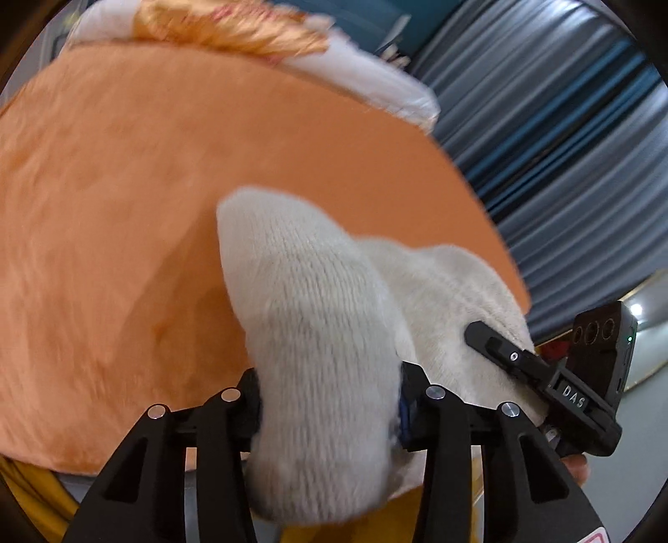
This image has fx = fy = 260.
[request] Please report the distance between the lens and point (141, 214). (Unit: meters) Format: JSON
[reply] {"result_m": 0.221}
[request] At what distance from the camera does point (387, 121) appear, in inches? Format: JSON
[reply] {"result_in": 34.9}
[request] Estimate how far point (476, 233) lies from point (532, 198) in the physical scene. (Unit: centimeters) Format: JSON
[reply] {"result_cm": 83.4}
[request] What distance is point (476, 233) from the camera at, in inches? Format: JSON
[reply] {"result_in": 30.8}
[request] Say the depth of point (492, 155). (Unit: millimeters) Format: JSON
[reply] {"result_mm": 1270}
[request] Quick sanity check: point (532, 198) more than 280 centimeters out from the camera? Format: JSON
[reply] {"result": false}
